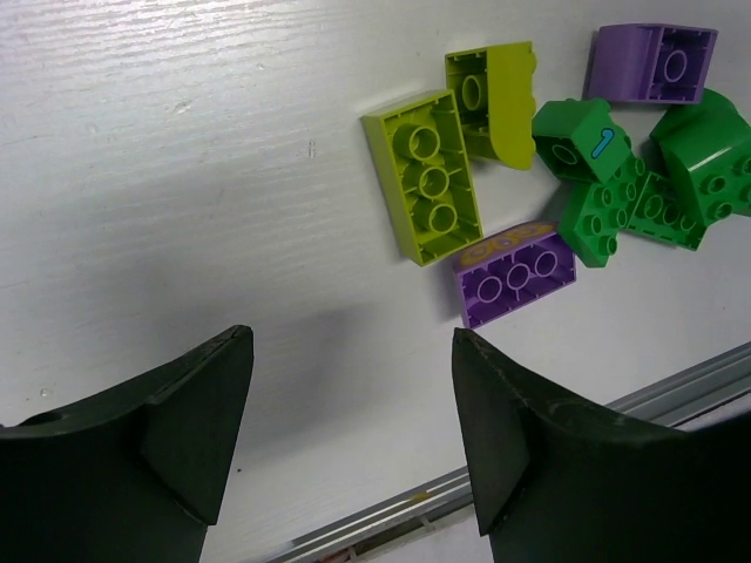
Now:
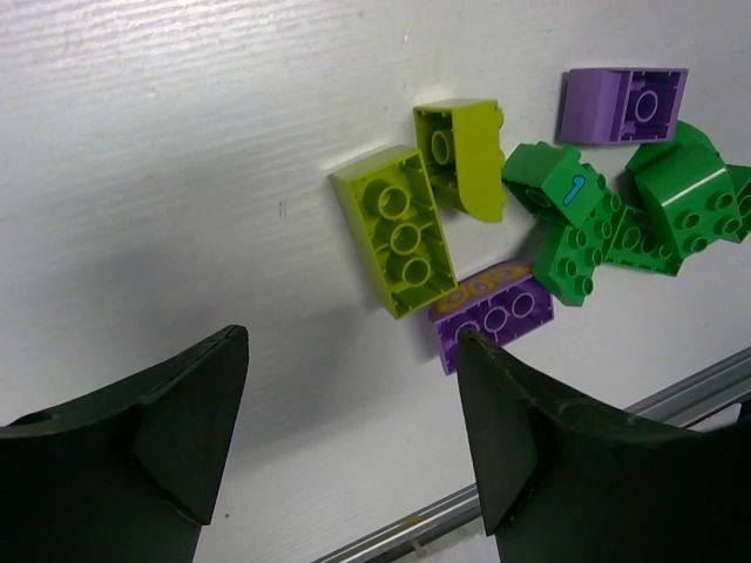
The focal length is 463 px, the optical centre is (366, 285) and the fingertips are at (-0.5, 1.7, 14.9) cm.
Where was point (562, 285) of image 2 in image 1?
[587, 243]
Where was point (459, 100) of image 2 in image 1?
[491, 48]
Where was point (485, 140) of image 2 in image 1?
[518, 83]
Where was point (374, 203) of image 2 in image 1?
[405, 144]
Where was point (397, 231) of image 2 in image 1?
[426, 174]
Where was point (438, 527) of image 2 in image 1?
[447, 504]
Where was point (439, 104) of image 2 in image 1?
[472, 49]
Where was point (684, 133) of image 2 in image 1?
[710, 100]
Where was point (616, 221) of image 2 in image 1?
[640, 185]
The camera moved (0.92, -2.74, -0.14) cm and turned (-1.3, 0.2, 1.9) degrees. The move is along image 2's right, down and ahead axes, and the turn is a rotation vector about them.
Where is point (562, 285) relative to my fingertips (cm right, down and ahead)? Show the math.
In image 1: (587, 243)
Lens distortion: small
Corrected for the turn = (587, 243) rotated by (1.3, -0.2, -1.9) degrees = (584, 225)
Parallax in y = 225 − 285 = -60 px
Pixels from centre = 225 − 285 = -60 px
Depth = (focal length × move down − pixels from centre × move ahead) ÷ parallax = (463 × (-2.74) − (-60) × (-0.14)) ÷ (-60) = (-1268.62 − 8.4) ÷ (-60) = -1277.02 ÷ (-60) = 21.3 cm
Right of the camera = (x − centre x) × depth ÷ focal length = (562 − 366) × 21.3 ÷ 463 = 9.0 cm
Down from the camera = (y − centre y) × depth ÷ focal length = (285 − 285) × 21.3 ÷ 463 = 0.0 cm
Offset = (right, down, depth) − fingertips = (9.0, 0.0, 21.3) − (-0.5, 1.7, 14.9) = (9.5, -1.7, 6.4) cm
Would the fingertips close on that exact spot? no
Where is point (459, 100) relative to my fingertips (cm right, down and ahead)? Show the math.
In image 1: (491, 48)
Lens distortion: small
Corrected for the turn = (491, 48) rotated by (1.3, -0.2, -1.9) degrees = (483, 31)
Parallax in y = 31 − 100 = -69 px
Pixels from centre = 31 − 285 = -254 px
Depth = (focal length × move down − pixels from centre × move ahead) ÷ parallax = (463 × (-2.74) − (-254) × (-0.14)) ÷ (-69) = (-1268.62 − 35.56) ÷ (-69) = -1304.18 ÷ (-69) = 18.9 cm
Right of the camera = (x − centre x) × depth ÷ focal length = (459 − 366) × 18.9 ÷ 463 = 3.8 cm
Down from the camera = (y − centre y) × depth ÷ focal length = (100 − 285) × 18.9 ÷ 463 = -7.6 cm
Offset = (right, down, depth) − fingertips = (3.8, -7.6, 18.9) − (-0.5, 1.7, 14.9) = (4.3, -9.3, 4.0) cm
Would the fingertips close on that exact spot? no
